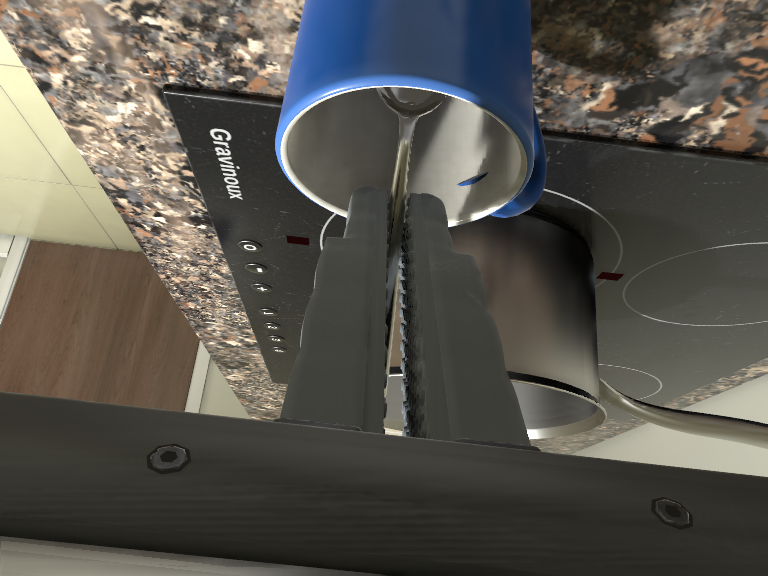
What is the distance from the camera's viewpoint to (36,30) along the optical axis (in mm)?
290

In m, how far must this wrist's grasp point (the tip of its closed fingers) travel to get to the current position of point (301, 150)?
0.040

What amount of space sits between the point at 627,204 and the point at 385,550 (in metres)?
0.343

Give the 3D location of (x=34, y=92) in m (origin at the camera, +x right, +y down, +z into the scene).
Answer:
(-0.968, -0.541, 1.751)

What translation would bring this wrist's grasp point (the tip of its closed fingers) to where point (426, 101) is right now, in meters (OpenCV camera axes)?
(0.011, -0.041, 0.001)

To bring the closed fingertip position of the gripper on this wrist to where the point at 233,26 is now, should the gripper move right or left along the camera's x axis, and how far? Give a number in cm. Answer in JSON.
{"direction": "left", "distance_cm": 6.9}

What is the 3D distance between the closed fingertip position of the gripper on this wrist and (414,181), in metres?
0.036

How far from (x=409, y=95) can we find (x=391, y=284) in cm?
6.3

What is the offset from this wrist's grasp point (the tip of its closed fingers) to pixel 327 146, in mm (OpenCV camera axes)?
(-23, -30, 19)

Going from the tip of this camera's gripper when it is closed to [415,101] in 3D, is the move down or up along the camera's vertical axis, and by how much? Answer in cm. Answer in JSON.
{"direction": "up", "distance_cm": 4.1}

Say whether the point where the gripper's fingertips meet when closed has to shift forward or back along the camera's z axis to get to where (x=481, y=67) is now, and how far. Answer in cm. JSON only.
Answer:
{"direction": "back", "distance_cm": 4.0}

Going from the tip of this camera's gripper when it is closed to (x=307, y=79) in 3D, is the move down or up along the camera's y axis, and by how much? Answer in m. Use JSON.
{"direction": "up", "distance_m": 0.037}

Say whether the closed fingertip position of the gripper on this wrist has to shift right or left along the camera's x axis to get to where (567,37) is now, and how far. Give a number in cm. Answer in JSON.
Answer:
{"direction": "right", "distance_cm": 7.4}

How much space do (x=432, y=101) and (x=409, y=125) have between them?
0.047ft

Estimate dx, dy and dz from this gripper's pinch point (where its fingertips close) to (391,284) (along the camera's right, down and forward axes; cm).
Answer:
(-0.1, 2.0, -0.1)

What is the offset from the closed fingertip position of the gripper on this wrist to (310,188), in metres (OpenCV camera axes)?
(-0.028, -0.013, 0.008)

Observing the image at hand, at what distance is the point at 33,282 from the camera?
2588 mm

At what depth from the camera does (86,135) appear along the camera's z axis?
36.5 cm

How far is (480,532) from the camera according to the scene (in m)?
0.068

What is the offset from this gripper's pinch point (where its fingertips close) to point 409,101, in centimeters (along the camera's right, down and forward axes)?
(0.5, -4.1, 0.1)
